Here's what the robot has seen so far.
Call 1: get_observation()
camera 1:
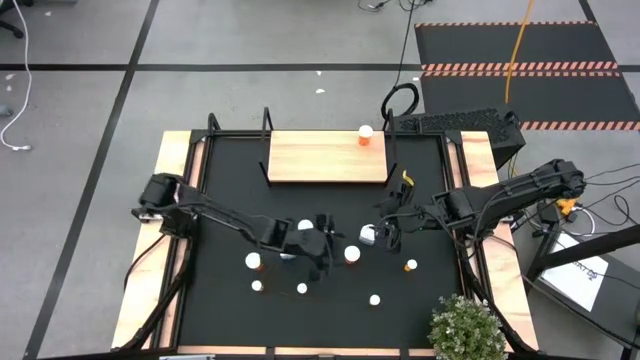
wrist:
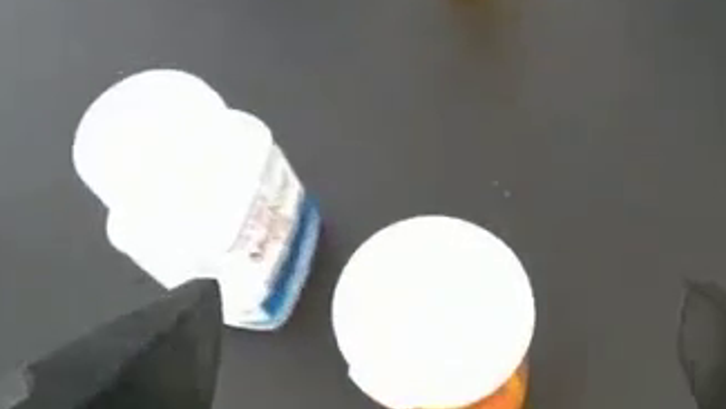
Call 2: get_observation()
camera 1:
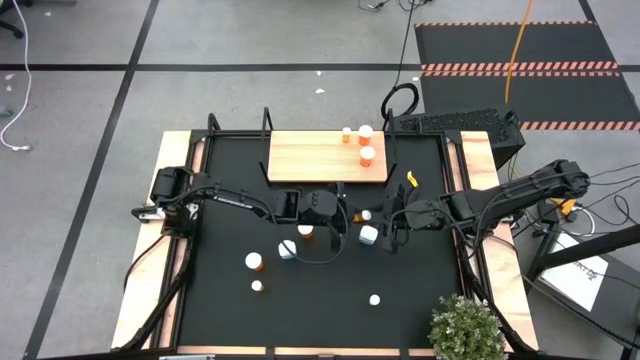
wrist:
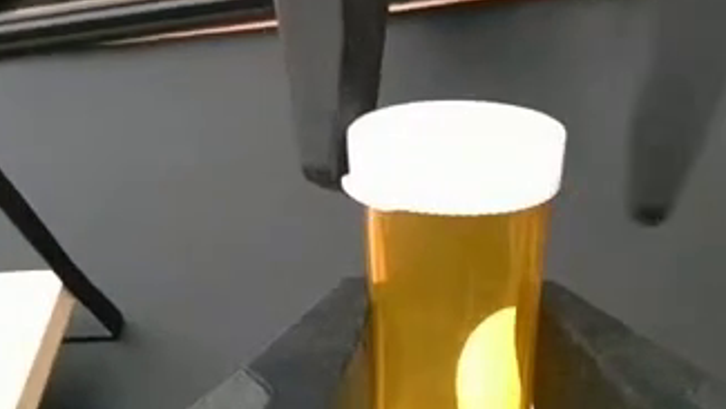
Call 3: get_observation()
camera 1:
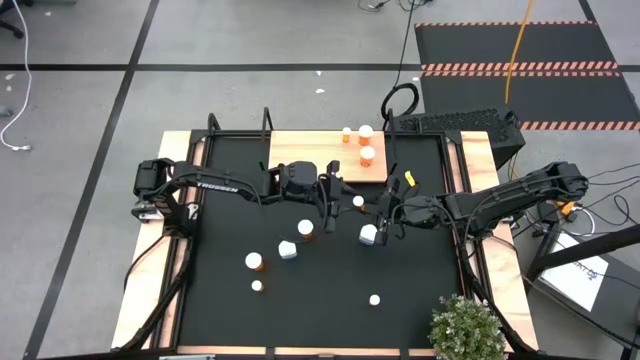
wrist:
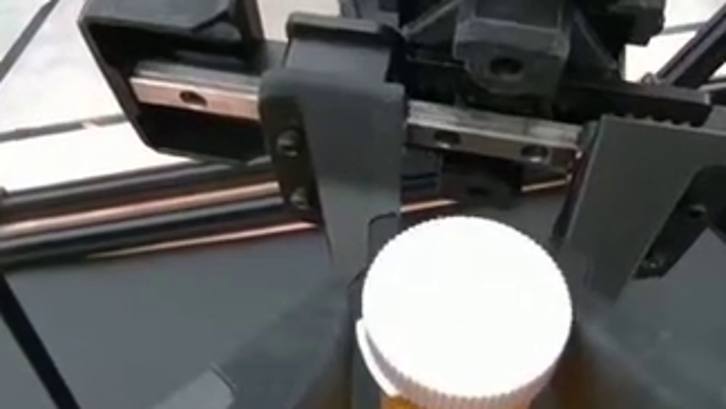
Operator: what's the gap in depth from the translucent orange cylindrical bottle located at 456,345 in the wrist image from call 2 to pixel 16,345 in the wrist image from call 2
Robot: Approximately 18.8 cm
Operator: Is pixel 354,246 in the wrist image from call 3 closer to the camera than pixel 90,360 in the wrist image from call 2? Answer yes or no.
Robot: Yes
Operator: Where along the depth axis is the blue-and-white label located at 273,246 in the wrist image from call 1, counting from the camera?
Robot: Approximately 22.1 cm
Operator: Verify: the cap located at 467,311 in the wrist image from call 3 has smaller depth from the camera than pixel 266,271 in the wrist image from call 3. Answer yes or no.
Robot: Yes
